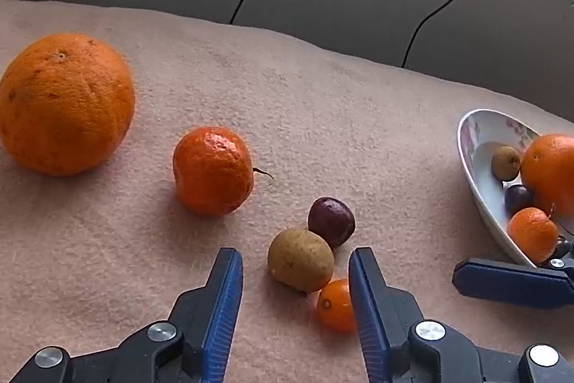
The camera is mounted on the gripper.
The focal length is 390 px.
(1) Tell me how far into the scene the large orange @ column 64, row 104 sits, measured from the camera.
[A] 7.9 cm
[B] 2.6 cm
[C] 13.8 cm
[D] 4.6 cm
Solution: C
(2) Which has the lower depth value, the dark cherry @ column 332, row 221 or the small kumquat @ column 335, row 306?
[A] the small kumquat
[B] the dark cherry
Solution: A
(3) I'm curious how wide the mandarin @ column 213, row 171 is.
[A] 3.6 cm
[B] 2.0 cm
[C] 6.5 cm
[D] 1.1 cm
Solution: A
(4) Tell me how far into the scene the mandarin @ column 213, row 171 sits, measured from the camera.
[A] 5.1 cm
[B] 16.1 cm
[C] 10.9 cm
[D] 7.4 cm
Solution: B
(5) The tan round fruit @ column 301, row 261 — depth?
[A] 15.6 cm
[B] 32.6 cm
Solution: A
